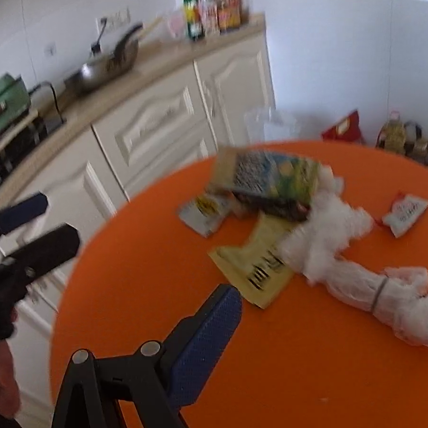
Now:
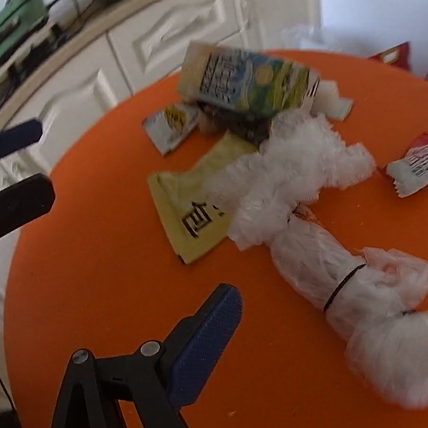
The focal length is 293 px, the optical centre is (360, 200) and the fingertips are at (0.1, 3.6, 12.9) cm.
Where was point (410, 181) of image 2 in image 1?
[400, 226]
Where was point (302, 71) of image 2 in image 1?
[313, 163]
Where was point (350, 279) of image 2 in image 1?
[384, 285]
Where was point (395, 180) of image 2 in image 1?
[390, 227]
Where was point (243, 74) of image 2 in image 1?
[269, 169]
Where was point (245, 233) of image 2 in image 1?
[313, 273]
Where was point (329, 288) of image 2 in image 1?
[371, 295]
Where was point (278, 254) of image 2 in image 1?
[334, 283]
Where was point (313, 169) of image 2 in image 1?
[342, 228]
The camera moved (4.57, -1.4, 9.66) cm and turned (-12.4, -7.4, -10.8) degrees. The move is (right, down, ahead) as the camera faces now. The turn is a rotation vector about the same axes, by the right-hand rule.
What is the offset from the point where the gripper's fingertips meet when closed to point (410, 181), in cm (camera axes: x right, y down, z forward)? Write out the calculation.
Same point in image 1: (400, 226)
Lens distortion: small
Corrected for the turn = (400, 226) rotated by (12.4, 7.4, 10.8) degrees = (440, 173)
Shift in x = 440 - 410 = 30 px
Pixels from centre = 440 - 360 = 80 px
Depth = (focal length × move right - pixels from centre × move ahead) / shift = (293 × 4.57 - 80 × 9.66) / 30 = (1339.01 - 772.8) / 30 = 566.21 / 30 = 18.9 cm
Right of the camera = (x - centre x) × depth / focal length = (410 - 360) × 18.9 / 293 = 3.2 cm
Down from the camera = (y - centre y) × depth / focal length = (181 - 200) × 18.9 / 293 = -1.2 cm
Offset = (right, down, depth) - fingertips = (3.2, -1.2, 18.9) - (0.1, 3.6, 12.9) = (3.1, -4.8, 6.0) cm
Would the fingertips close on that exact spot? no
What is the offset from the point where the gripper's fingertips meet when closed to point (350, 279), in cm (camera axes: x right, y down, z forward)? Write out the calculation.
Same point in image 1: (384, 285)
Lens distortion: small
Corrected for the turn = (384, 285) rotated by (12.4, 7.4, 10.8) degrees = (411, 227)
Shift in x = 411 - 350 = 61 px
Pixels from centre = 411 - 360 = 51 px
Depth = (focal length × move right - pixels from centre × move ahead) / shift = (293 × 4.57 - 51 × 9.66) / 61 = (1339.01 - 492.66) / 61 = 846.35 / 61 = 13.9 cm
Right of the camera = (x - centre x) × depth / focal length = (350 - 360) × 13.9 / 293 = -0.5 cm
Down from the camera = (y - centre y) × depth / focal length = (279 - 200) × 13.9 / 293 = 3.7 cm
Offset = (right, down, depth) - fingertips = (-0.5, 3.7, 13.9) - (0.1, 3.6, 12.9) = (-0.6, 0.1, 1.0) cm
Would the fingertips close on that exact spot? maybe
